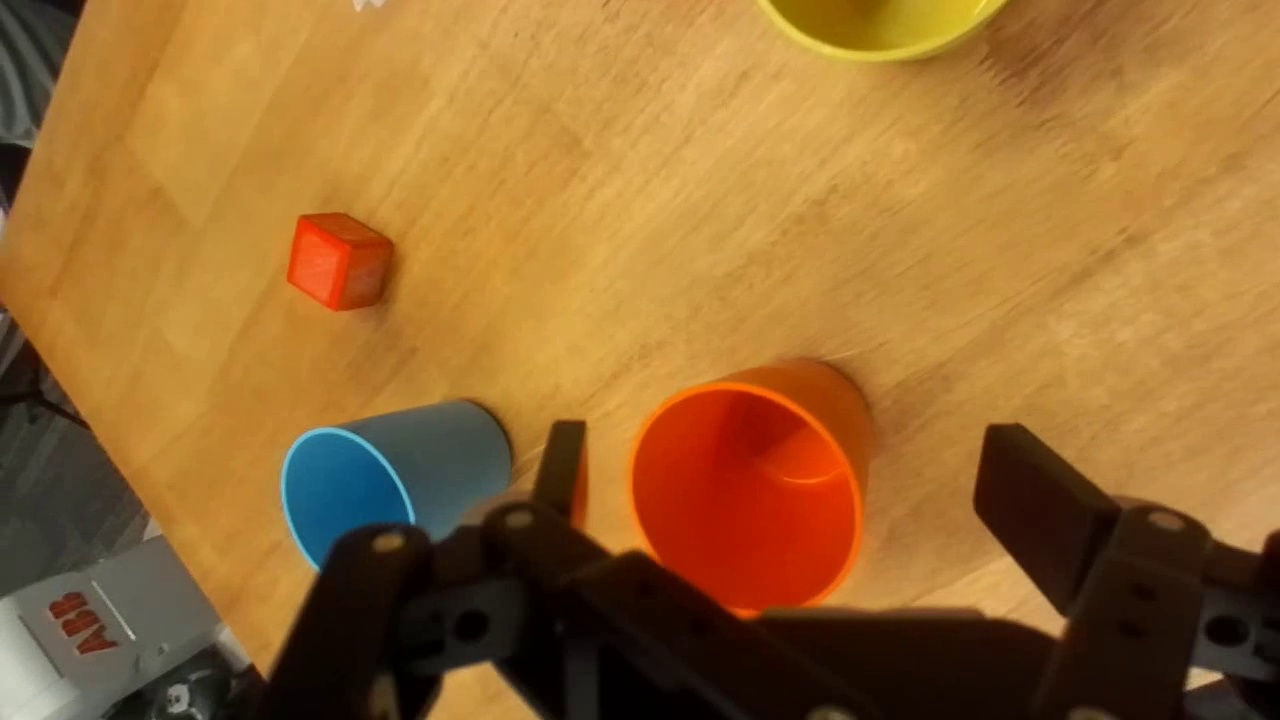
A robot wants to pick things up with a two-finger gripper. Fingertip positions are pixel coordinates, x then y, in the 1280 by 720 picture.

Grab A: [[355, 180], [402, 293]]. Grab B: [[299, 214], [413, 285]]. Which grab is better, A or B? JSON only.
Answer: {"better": "B", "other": "slips"}

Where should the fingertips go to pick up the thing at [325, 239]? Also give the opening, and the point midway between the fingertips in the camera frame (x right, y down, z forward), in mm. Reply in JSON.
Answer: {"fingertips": [[355, 311], [374, 219]], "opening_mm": 52, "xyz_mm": [-142, -50, 374]}

